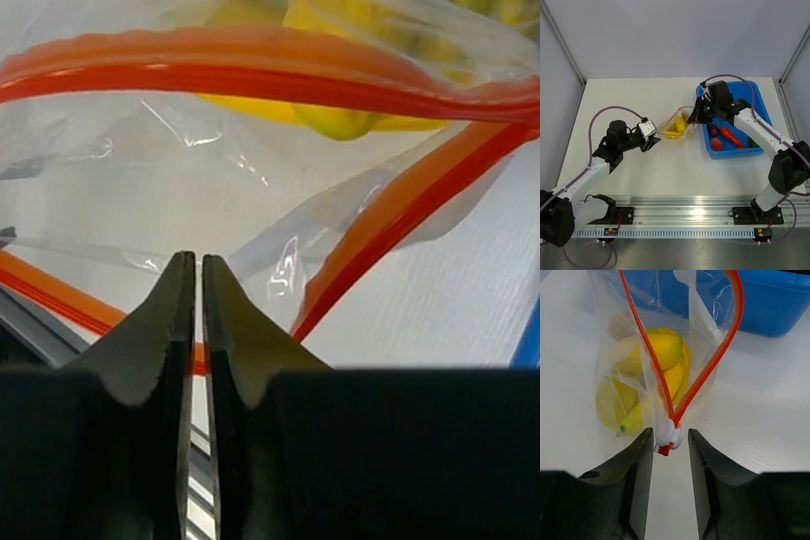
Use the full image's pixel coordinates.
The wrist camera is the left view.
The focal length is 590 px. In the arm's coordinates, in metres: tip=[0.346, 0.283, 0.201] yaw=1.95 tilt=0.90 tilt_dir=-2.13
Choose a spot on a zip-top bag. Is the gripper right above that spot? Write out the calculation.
Zip-top bag: at (169, 159)
Spot straight below the gripper: (427, 168)
Error right in the picture ~ -0.165 m
Error up in the picture ~ -0.007 m
Picture right, in the arm's axes = (cos(yaw), sin(yaw)) = (cos(1.95), sin(1.95)) = (-0.370, 0.929)
Picture up, in the arm's axes = (-sin(yaw), cos(yaw)) = (-0.929, -0.370)
Move = error right * picture right + error up * picture up = -0.165 * (-0.370, 0.929) + (-0.007) * (-0.929, -0.370) = (0.068, -0.151) m
New position = tip + move = (0.346, 0.283) + (0.068, -0.151) = (0.414, 0.132) m
Length of the move = sqrt(0.068**2 + (-0.151)**2) = 0.166 m
Lined up (within 0.02 m)? 0.166 >= 0.02, so no
